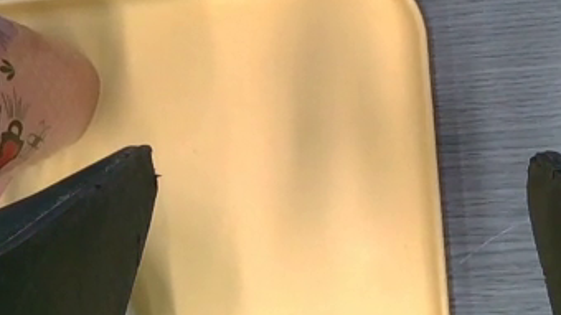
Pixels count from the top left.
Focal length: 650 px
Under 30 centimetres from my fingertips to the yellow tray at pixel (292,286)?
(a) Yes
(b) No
a
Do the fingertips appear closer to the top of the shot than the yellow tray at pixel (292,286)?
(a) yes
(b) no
a
